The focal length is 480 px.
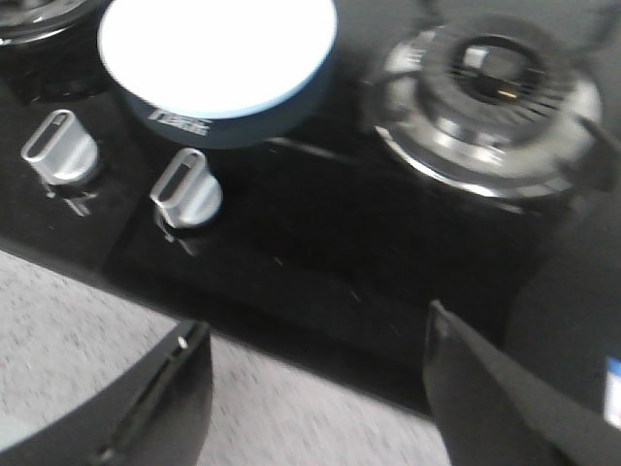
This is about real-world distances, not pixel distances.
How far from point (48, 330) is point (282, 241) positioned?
0.510 feet

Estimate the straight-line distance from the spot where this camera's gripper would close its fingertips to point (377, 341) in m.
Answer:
0.176

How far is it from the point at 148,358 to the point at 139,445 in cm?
2.2

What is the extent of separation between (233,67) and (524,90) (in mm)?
222

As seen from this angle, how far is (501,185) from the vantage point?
325mm

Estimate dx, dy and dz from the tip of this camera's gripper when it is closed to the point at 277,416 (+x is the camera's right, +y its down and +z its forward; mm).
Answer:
(-20, 78, 154)

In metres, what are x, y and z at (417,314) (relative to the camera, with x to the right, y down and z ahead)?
(0.067, 0.056, 0.291)

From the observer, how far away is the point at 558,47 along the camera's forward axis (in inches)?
13.78

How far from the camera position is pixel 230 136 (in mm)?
358

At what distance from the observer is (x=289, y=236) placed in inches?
12.53

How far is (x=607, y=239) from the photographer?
311 mm

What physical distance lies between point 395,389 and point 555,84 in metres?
0.234

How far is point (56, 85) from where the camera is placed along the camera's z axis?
393 mm

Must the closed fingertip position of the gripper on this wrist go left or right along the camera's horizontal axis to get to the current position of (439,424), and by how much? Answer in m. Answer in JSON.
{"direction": "right", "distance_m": 0.026}

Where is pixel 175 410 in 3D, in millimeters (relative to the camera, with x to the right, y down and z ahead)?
(-25, 35, 90)

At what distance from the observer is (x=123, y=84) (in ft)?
1.187

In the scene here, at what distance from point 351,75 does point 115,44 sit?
0.191 meters

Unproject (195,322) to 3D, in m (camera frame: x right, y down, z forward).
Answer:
(-0.026, 0.023, 0.111)

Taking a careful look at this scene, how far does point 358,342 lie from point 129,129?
0.234 metres

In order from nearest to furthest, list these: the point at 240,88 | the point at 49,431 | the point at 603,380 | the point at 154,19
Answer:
1. the point at 49,431
2. the point at 603,380
3. the point at 240,88
4. the point at 154,19

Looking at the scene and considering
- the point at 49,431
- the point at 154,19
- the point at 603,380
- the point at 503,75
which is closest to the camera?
the point at 49,431

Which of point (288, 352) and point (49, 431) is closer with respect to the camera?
point (49, 431)

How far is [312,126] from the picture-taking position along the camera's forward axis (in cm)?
36.1

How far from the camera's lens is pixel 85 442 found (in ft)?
0.221

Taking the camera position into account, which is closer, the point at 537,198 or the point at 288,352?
the point at 288,352

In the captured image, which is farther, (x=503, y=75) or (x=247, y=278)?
(x=503, y=75)

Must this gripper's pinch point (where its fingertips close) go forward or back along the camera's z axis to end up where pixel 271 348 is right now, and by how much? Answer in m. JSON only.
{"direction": "forward", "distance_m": 0.169}
